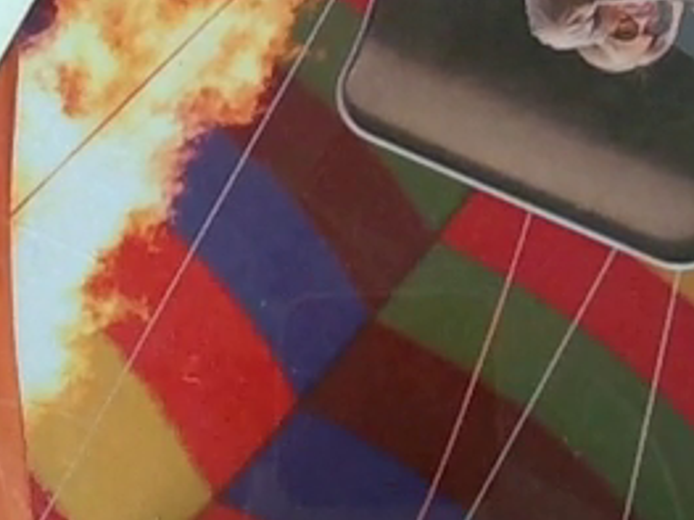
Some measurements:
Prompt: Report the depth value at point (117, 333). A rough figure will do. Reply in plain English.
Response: Looking through the camera, point (117, 333) is about 0.10 meters away.

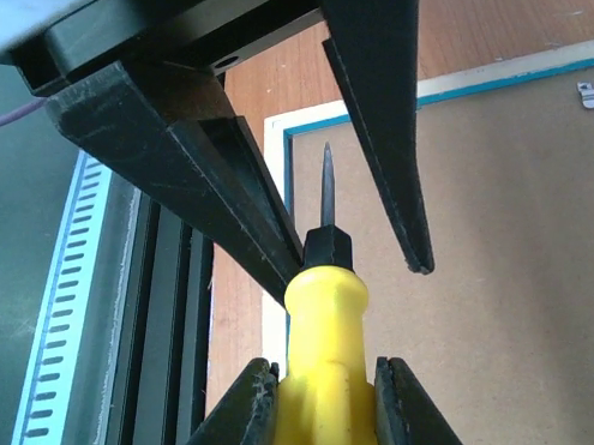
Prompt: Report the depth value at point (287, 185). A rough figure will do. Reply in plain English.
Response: Looking through the camera, point (287, 185) is about 0.32 meters away.

